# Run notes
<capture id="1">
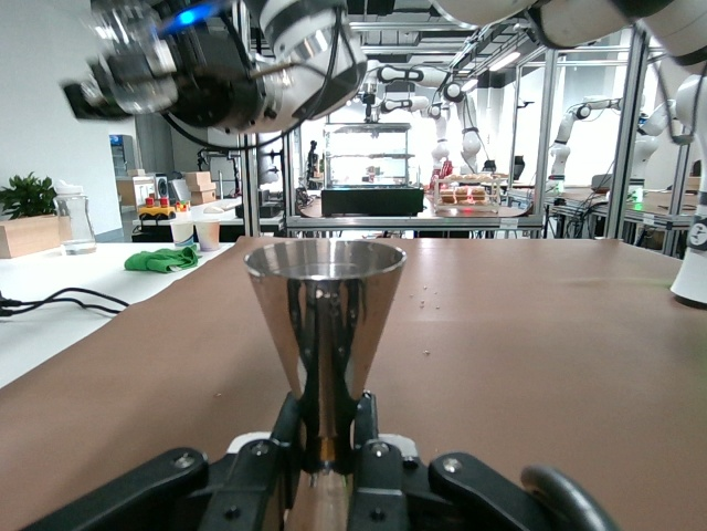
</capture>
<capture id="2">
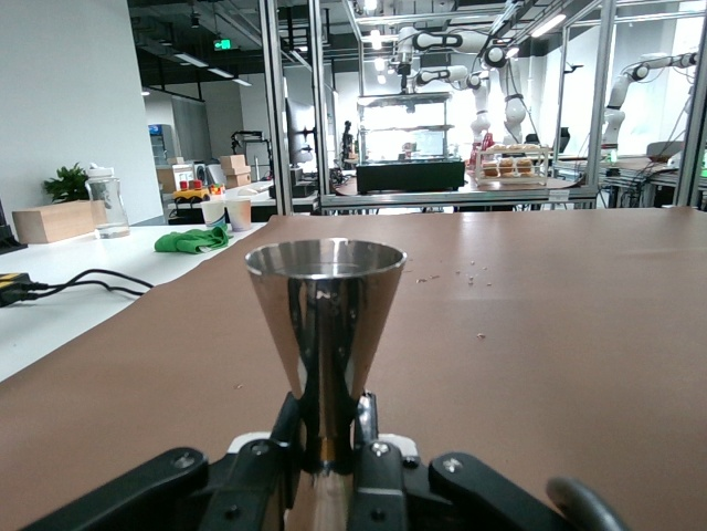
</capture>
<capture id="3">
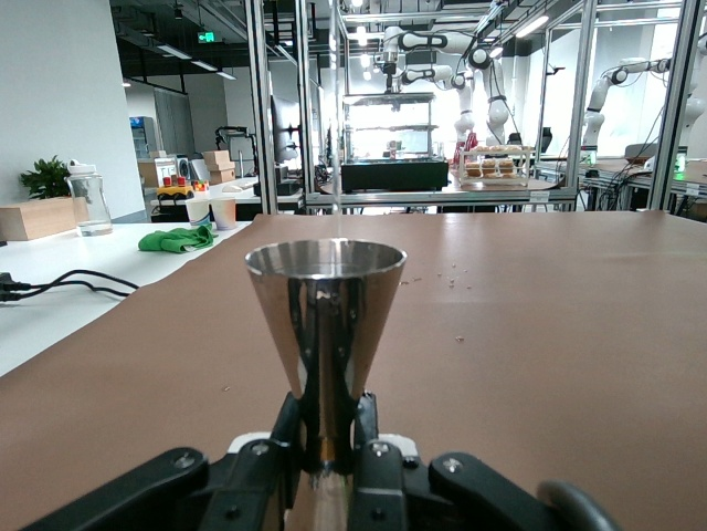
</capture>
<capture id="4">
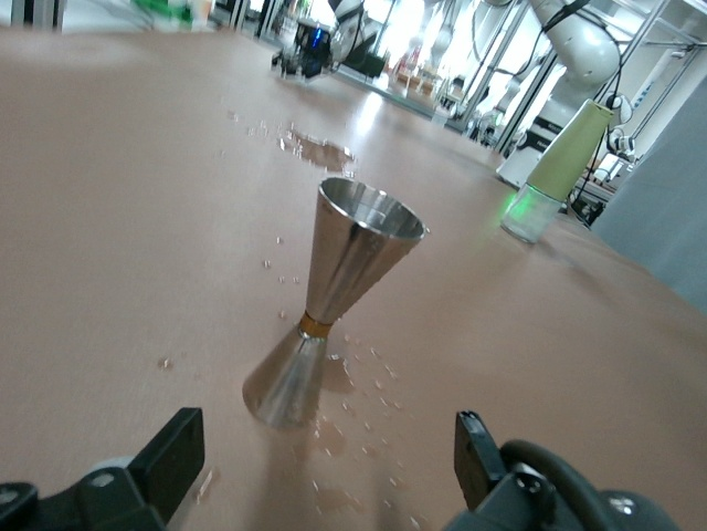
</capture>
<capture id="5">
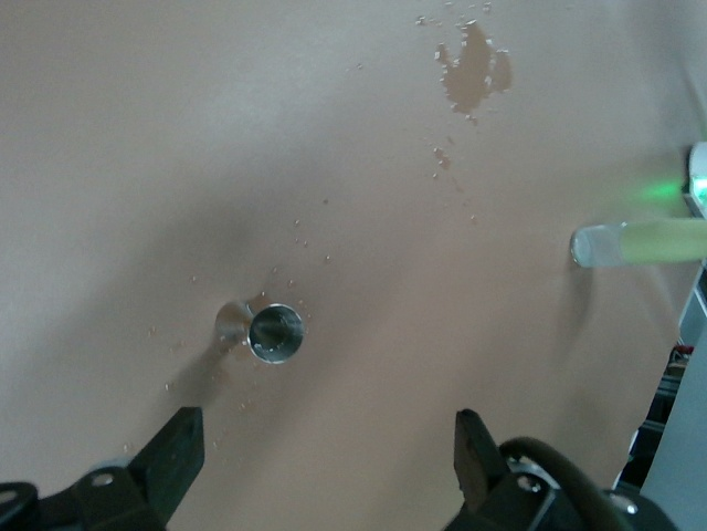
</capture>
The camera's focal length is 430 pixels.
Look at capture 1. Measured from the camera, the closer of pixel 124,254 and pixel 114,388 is pixel 114,388.
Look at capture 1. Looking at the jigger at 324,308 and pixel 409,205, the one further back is pixel 409,205.
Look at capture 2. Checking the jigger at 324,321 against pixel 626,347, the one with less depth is the jigger at 324,321.
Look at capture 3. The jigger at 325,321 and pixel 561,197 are 1985 millimeters apart.
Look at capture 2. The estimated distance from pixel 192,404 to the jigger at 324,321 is 299 millimeters.
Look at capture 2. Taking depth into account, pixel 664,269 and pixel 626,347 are 323 millimeters apart.
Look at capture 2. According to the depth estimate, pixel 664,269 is 662 millimeters from the camera.
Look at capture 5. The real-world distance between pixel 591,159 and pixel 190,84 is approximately 719 millimeters.
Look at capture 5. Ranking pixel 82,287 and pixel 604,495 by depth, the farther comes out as pixel 82,287.
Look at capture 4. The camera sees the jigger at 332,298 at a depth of 191 millimeters.
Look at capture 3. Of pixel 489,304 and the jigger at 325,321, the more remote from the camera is pixel 489,304.
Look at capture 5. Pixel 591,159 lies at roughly 804 millimeters from the camera.
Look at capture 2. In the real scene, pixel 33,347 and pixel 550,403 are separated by 573 millimeters, point to point.
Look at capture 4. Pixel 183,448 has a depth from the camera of 135 millimeters.
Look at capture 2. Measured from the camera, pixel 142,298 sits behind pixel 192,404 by 290 millimeters.
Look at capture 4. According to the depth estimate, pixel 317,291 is 193 millimeters from the camera.
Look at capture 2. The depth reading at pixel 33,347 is 513 millimeters.
